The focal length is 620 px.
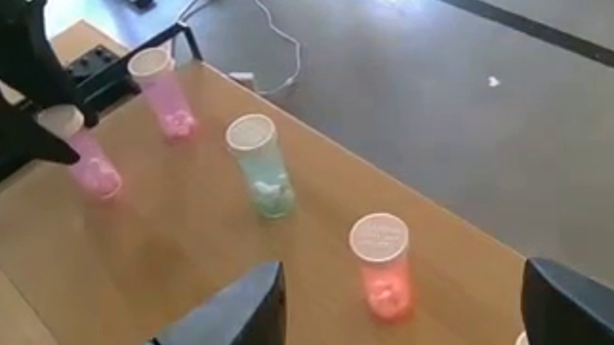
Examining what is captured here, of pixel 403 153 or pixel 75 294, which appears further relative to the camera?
pixel 403 153

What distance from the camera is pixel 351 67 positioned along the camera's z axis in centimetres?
203.2

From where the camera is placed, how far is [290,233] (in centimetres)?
36.9

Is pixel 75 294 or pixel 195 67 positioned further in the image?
pixel 195 67

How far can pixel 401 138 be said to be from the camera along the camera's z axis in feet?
5.823

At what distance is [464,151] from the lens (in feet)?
5.563

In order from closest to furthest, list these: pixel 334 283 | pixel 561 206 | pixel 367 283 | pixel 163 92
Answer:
pixel 367 283, pixel 334 283, pixel 163 92, pixel 561 206

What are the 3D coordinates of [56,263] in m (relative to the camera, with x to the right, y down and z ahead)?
(-0.150, 0.055, 0.384)

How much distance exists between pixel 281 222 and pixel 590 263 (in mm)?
1229

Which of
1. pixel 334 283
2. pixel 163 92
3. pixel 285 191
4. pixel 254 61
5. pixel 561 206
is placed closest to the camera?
pixel 334 283

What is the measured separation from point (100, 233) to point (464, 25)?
6.152ft

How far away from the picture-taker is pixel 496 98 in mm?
1810

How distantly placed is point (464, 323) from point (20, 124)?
0.262 m

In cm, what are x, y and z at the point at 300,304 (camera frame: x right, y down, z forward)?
(-0.3, 7.1, 33.6)

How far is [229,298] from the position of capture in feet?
0.291

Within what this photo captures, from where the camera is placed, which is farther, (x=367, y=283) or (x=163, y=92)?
(x=163, y=92)

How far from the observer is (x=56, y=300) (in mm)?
365

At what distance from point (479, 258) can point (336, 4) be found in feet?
6.781

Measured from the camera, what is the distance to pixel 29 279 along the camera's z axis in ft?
1.244

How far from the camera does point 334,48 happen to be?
2118 millimetres

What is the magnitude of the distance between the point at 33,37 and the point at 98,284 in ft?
0.480

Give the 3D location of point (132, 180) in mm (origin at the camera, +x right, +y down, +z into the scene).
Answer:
(-116, 5, 424)

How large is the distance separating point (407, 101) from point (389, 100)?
5.5cm
